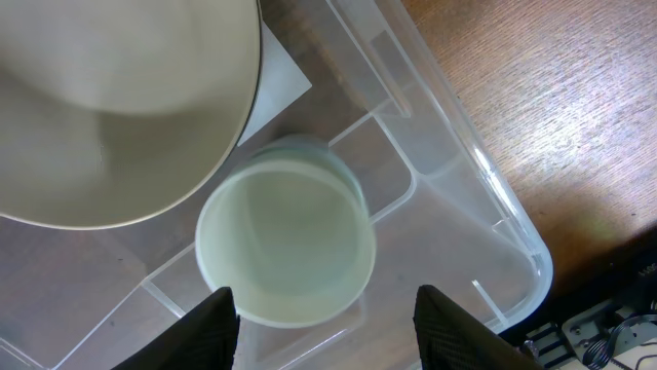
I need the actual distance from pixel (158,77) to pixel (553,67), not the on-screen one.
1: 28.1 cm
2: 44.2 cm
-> 1
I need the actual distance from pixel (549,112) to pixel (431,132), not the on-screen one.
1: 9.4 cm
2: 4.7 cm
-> 1
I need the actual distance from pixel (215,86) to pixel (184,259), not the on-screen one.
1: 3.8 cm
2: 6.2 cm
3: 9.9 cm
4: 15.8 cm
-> 4
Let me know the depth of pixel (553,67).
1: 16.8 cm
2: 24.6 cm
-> 2
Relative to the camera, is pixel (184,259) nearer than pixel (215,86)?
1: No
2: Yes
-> 1
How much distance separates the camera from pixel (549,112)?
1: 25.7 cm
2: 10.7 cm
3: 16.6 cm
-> 1
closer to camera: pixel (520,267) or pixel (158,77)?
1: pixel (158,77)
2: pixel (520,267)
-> 1
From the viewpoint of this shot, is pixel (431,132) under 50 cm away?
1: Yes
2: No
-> 1
